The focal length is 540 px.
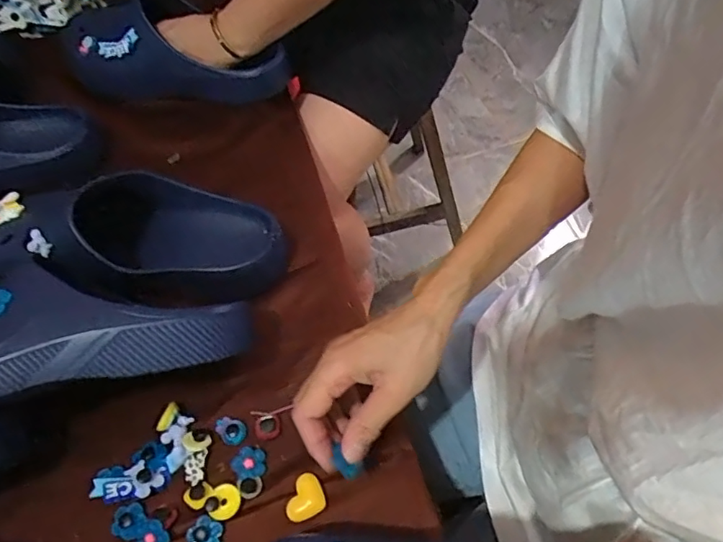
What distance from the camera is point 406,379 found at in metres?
0.362

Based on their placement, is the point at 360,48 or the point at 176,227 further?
the point at 360,48

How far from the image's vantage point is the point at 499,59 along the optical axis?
1.711m

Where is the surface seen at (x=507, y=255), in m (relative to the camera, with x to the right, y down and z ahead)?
(0.112, -0.012, 0.412)

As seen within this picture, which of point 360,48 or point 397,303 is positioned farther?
point 397,303

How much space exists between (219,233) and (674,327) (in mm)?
377

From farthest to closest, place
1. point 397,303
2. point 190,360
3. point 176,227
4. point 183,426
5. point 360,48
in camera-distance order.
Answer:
point 397,303
point 360,48
point 176,227
point 183,426
point 190,360

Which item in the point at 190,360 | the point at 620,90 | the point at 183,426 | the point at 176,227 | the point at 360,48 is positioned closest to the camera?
the point at 620,90

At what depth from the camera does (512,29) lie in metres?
1.775

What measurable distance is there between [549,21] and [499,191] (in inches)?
64.38

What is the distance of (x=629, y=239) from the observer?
275 millimetres

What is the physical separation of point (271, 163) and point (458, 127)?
1038 millimetres

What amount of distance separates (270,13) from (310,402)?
47.8cm

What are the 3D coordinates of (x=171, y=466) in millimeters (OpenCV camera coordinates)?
(-146, 151, 425)

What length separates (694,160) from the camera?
0.741ft

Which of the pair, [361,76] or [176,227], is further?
[361,76]

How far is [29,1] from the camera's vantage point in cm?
83.2

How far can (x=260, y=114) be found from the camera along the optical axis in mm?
661

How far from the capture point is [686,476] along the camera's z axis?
0.249 m

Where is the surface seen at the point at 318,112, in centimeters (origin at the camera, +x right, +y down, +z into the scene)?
(-5.6, -20.8, 71.8)

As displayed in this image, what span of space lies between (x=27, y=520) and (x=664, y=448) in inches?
17.70

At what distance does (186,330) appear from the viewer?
1.296 ft

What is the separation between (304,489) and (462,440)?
186 mm
